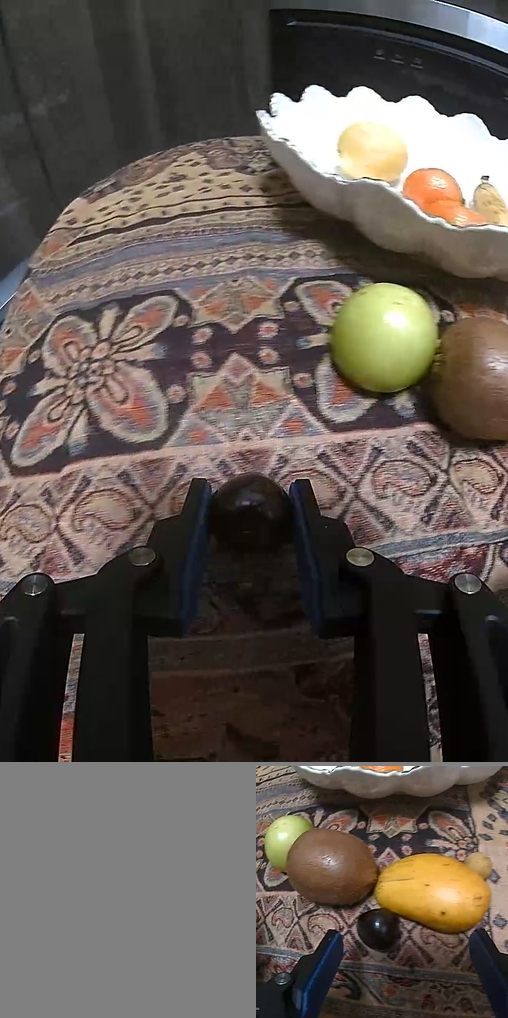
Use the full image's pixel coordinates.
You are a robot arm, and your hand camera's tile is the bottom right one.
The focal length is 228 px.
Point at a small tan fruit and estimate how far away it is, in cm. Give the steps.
Location: (479, 864)
Opposite edges: (468, 855), (491, 872)
Apparent size = sqrt((491 - 468)^2 + (872 - 855)^2) = 29 px
Physical size ≈ 2.1 cm
Depth = focal length * physical size / apparent size = 228 * 2.1 / 29 = 16.5 cm
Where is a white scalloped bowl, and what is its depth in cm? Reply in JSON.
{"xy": [366, 784], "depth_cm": 16.1}
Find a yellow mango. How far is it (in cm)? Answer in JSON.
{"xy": [434, 893], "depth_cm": 13.1}
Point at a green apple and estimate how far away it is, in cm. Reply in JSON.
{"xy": [284, 839], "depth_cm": 15.6}
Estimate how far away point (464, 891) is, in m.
0.129
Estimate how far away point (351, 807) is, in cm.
22.0
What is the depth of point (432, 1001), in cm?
12.4
